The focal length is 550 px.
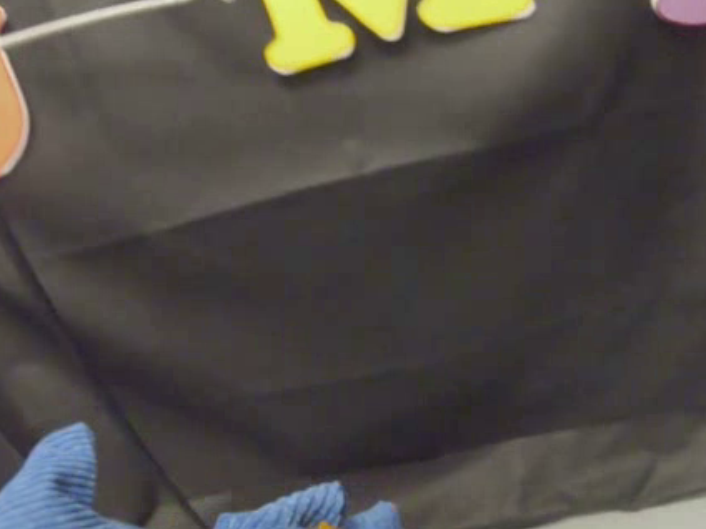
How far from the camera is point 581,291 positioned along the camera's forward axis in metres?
0.78

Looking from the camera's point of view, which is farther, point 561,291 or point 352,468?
point 352,468

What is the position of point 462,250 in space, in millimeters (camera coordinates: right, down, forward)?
(156, -25, 748)

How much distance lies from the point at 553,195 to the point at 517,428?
21.22 inches

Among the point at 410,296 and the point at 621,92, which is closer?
the point at 621,92

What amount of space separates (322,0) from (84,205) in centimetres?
46.1

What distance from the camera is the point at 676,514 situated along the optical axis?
2.963ft

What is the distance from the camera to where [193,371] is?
0.84 metres

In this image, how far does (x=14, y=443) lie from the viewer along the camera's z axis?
28.77 inches

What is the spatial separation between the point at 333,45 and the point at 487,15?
0.652 ft

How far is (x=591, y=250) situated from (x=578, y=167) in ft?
0.48

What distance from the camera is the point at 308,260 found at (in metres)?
0.75

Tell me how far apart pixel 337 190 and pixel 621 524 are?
101.1 cm

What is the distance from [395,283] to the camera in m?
0.78

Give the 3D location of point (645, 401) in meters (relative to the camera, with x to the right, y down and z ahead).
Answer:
(0.575, 0.277, 0.885)

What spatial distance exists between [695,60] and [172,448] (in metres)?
1.15

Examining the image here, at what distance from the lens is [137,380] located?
83.5cm

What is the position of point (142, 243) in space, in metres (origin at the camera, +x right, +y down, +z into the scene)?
(-0.303, -0.040, 0.727)

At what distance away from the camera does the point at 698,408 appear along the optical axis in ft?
2.86

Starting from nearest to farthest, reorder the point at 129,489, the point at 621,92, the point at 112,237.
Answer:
the point at 621,92 < the point at 112,237 < the point at 129,489

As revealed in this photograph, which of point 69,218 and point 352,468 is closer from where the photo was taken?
point 69,218

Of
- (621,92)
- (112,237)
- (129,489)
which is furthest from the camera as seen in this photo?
(129,489)

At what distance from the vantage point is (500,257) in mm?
752
